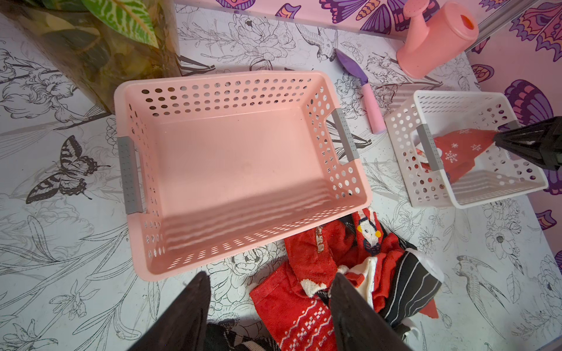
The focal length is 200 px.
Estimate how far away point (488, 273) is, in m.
0.409
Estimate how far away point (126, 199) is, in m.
0.198
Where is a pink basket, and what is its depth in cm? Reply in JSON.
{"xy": [246, 179], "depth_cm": 31.6}
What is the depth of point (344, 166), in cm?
30.7
